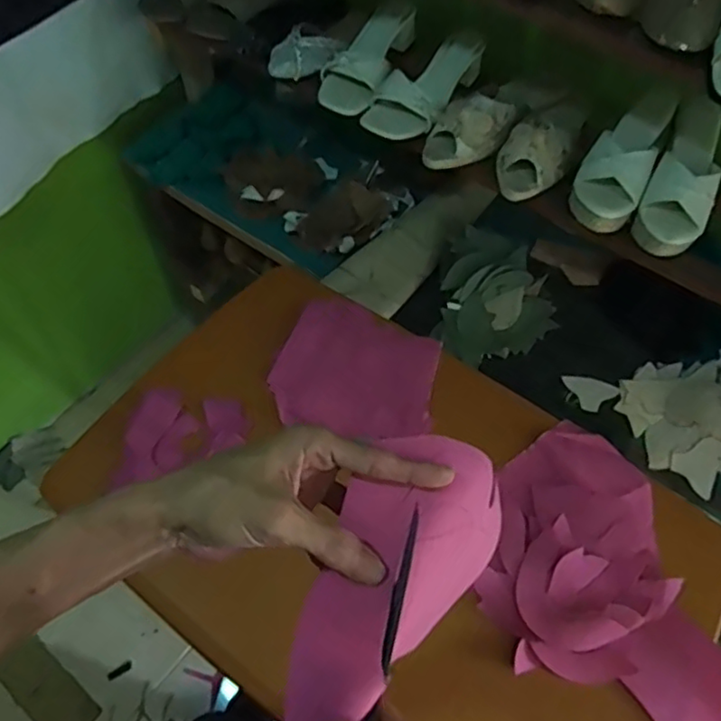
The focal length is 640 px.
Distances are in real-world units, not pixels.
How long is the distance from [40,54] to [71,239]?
1.216 ft

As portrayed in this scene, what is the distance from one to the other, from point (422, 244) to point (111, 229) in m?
0.707

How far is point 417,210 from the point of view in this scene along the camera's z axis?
106.0cm

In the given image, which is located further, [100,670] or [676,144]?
[100,670]

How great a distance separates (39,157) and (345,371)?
738 mm

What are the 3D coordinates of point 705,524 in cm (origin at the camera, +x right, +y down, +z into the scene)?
(43.9, 20.9, 81.0)

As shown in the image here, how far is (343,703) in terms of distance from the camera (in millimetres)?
320

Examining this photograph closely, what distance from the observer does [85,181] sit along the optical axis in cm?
122.2

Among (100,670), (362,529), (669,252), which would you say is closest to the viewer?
(362,529)

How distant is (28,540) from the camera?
34.6 centimetres

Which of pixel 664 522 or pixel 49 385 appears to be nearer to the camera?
pixel 664 522

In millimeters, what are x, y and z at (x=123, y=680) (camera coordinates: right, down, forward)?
(-492, 665, 1320)

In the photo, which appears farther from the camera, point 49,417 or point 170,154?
point 49,417

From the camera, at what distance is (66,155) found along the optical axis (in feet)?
3.936

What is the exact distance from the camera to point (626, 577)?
72.2 cm

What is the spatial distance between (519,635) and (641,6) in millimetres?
671

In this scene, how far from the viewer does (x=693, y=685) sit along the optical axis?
669 mm

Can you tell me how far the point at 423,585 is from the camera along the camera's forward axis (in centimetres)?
38.0

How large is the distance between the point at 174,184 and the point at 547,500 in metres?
0.855

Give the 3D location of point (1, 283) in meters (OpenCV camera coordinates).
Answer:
(-0.702, -0.151, 1.243)

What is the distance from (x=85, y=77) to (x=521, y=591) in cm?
109.9

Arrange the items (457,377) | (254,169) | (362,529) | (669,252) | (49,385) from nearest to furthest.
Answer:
(362,529)
(669,252)
(457,377)
(254,169)
(49,385)

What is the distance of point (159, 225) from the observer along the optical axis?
137.0 centimetres
